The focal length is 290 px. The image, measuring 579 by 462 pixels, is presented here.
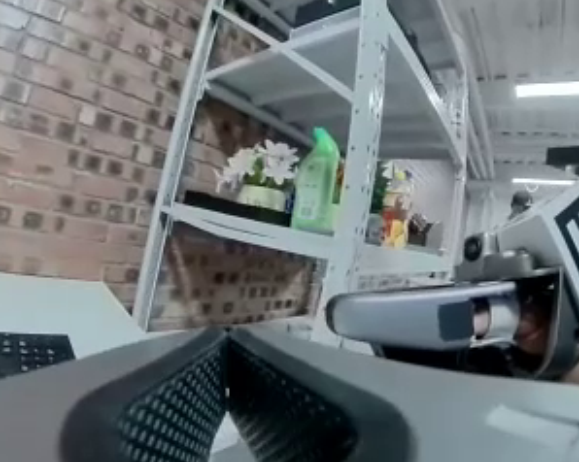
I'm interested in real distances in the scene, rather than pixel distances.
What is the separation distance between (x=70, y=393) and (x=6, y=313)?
57.8 cm

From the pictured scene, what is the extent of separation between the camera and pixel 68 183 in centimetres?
60.8

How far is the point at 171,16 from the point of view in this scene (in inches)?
28.30

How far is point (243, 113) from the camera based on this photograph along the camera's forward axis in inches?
40.08

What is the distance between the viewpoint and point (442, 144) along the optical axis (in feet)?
3.23

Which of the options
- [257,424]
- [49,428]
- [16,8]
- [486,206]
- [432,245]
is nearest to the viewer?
[49,428]

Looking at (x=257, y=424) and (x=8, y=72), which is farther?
(x=8, y=72)

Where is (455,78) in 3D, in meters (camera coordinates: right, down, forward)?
(0.766, -0.637, 1.157)

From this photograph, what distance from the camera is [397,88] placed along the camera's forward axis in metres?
0.67

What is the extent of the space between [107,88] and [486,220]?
5.32 m

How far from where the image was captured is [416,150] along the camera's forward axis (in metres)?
1.13

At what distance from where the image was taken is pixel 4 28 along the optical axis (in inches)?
15.01

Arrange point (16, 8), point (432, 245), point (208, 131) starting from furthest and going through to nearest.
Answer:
point (432, 245), point (208, 131), point (16, 8)

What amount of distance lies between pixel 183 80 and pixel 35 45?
0.45 meters

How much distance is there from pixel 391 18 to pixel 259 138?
0.71m

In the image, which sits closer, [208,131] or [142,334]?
[142,334]

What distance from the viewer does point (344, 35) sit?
1.721 feet

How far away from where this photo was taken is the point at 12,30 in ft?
1.30

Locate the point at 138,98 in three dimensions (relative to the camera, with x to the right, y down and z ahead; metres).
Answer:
(-0.423, -0.379, 0.706)

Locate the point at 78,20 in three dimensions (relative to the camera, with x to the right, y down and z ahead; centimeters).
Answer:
(-53.7, -55.2, 51.5)

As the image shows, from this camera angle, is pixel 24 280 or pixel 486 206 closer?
pixel 24 280

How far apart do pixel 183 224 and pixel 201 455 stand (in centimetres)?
87.5

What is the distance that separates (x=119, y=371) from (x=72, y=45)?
853 millimetres
